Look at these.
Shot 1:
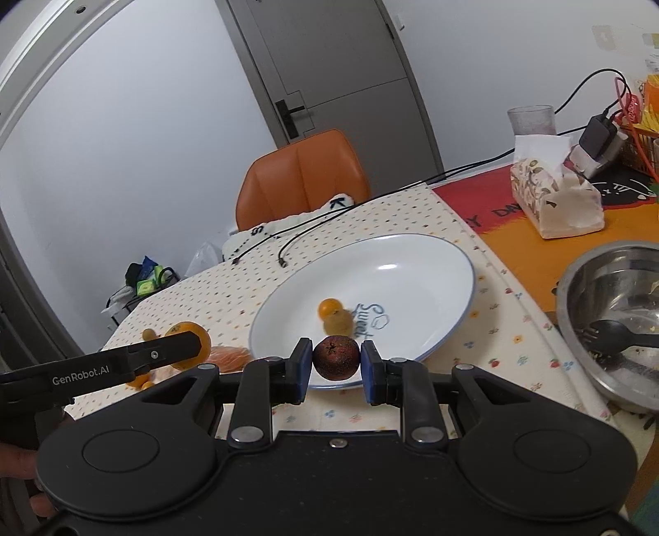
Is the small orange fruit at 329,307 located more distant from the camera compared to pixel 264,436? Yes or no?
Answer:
Yes
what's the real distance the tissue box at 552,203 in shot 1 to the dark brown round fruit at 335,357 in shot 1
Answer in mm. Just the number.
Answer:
289
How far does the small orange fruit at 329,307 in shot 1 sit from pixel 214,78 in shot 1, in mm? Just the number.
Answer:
1766
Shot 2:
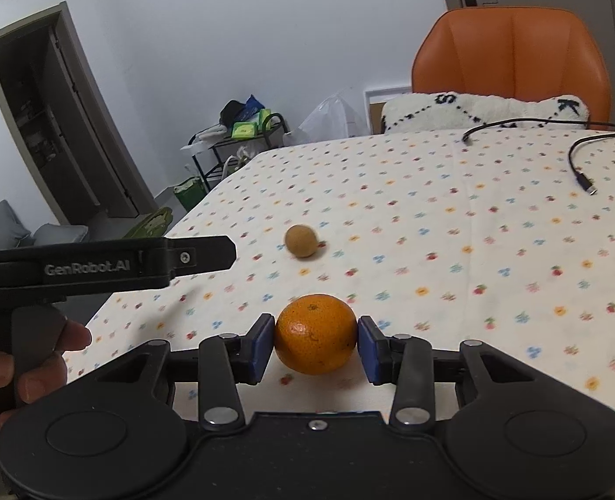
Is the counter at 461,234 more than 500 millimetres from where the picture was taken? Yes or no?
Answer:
No
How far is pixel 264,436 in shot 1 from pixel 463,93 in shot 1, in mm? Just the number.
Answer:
1401
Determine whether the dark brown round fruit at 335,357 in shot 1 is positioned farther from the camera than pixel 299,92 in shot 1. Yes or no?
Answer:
No
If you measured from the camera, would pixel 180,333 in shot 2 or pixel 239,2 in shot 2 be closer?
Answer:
pixel 180,333 in shot 2
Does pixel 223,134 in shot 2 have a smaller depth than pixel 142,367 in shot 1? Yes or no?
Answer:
No
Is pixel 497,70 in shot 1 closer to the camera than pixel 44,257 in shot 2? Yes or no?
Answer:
No
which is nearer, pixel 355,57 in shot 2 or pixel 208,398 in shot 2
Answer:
pixel 208,398 in shot 2
